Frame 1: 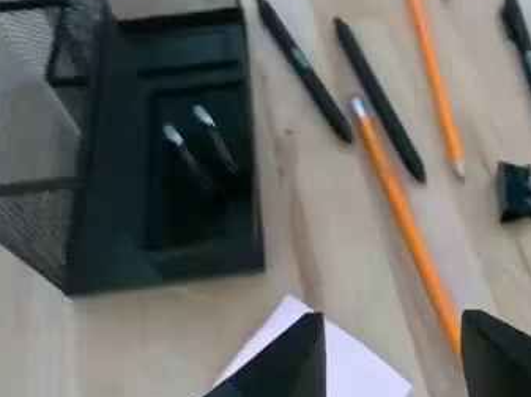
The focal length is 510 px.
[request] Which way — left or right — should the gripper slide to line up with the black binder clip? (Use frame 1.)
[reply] right
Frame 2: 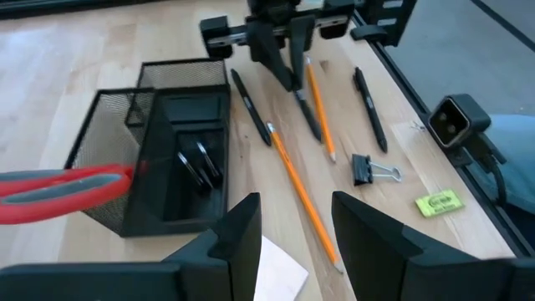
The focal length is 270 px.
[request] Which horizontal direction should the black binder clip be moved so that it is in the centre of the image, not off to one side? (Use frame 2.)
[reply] left
